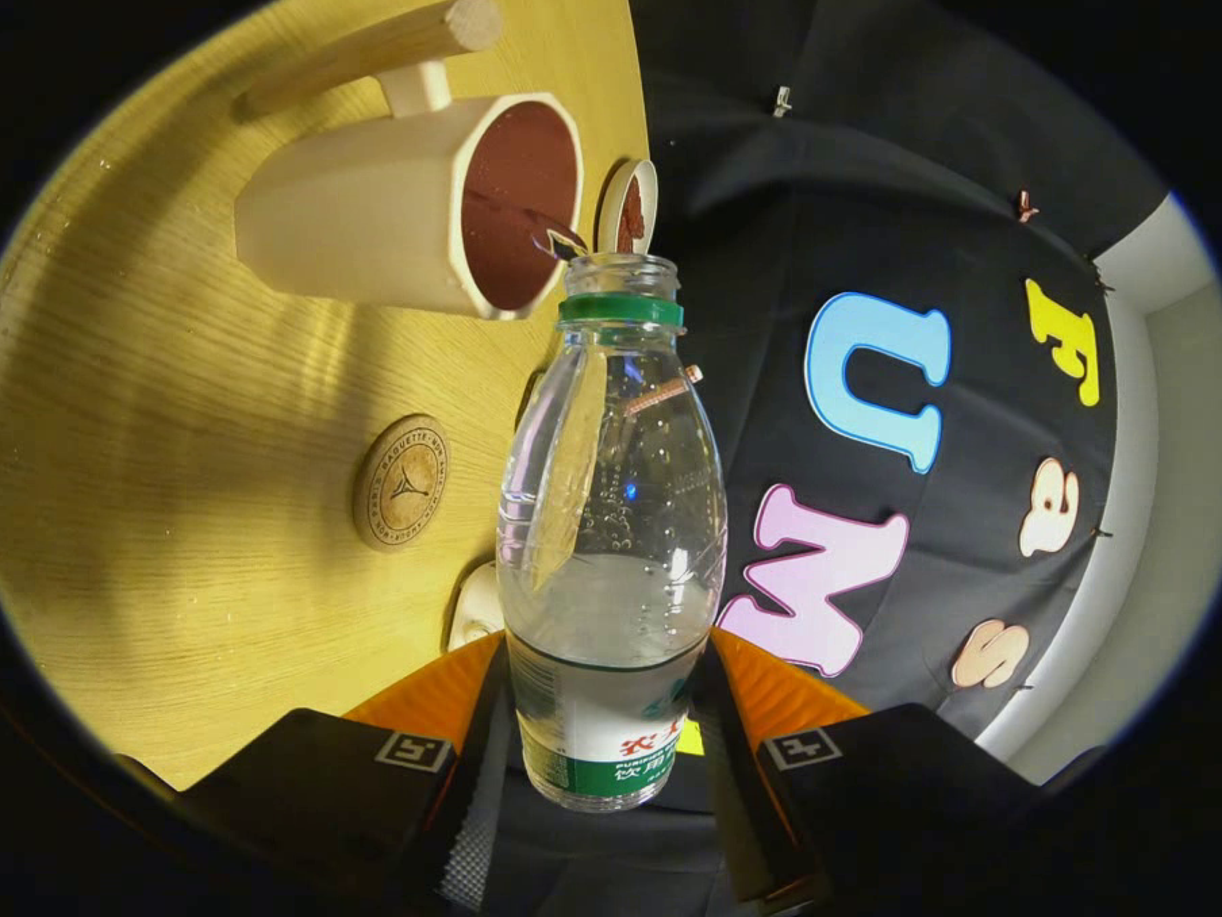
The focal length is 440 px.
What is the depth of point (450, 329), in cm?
25.3
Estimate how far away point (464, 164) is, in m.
0.06
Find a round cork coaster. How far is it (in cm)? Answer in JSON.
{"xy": [402, 479], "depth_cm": 23.4}
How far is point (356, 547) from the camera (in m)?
0.21
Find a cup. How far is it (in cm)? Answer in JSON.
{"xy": [396, 208], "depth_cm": 6.9}
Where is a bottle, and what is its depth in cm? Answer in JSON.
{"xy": [613, 529], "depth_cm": 9.3}
